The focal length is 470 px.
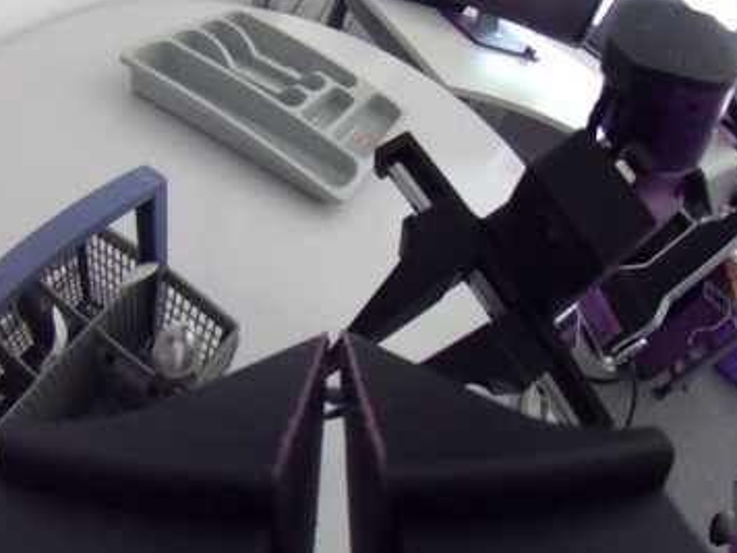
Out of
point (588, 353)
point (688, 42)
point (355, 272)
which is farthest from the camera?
point (355, 272)

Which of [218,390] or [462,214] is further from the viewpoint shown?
[462,214]

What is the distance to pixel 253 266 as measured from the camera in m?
0.47

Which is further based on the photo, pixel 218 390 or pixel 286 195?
pixel 286 195

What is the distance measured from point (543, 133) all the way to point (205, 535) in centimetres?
248.0

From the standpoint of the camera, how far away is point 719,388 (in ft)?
6.81

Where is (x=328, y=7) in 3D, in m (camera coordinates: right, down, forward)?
(-0.134, -0.965, 1.486)

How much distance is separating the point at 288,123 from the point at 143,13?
42.0cm

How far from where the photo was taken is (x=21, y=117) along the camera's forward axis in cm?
44.3

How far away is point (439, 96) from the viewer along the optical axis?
89.2 centimetres

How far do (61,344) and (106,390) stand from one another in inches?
3.20

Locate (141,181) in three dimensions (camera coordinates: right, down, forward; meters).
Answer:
(-0.112, -0.046, 0.210)

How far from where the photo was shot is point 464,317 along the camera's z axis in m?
0.55

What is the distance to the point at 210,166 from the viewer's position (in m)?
0.53

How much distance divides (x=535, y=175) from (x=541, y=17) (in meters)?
1.47

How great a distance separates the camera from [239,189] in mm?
524

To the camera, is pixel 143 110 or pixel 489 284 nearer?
pixel 489 284

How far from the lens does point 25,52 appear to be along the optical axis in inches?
19.98

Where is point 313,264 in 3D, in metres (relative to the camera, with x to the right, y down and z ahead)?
(-0.059, -0.013, 0.503)

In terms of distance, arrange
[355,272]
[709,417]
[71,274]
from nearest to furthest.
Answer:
1. [71,274]
2. [355,272]
3. [709,417]

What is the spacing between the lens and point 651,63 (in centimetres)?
13.3

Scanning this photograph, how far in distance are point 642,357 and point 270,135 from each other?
5.885 feet

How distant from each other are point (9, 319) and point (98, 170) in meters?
0.27
